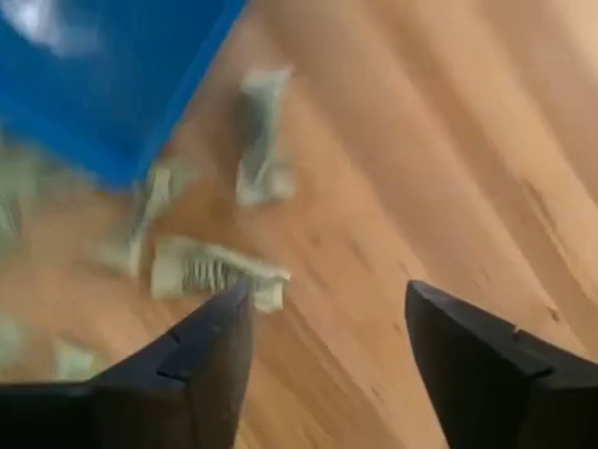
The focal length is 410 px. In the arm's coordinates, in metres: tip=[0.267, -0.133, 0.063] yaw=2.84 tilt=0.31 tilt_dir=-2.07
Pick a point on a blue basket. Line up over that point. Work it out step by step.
Blue basket: pixel (84, 69)
Spot straight below the gripper: (309, 258)
Offset right in the picture ≈ -0.095 m
Offset up in the picture ≈ 0.078 m
Picture right, in the arm's axes = (cos(yaw), sin(yaw)) = (cos(2.84), sin(2.84)) = (-0.955, 0.297)
Picture up, in the arm's axes = (-sin(yaw), cos(yaw)) = (-0.297, -0.955)
Move = offset right * picture right + offset up * picture up = -0.095 * (-0.955, 0.297) + 0.078 * (-0.297, -0.955) = (0.068, -0.103) m
Goal = tip + move = (0.267, -0.133) + (0.068, -0.103) = (0.335, -0.236) m
Length of the move = sqrt(0.068^2 + (-0.103)^2) = 0.123 m
Lined up to begin with (within 0.02 m)? 0.123 >= 0.02, so no
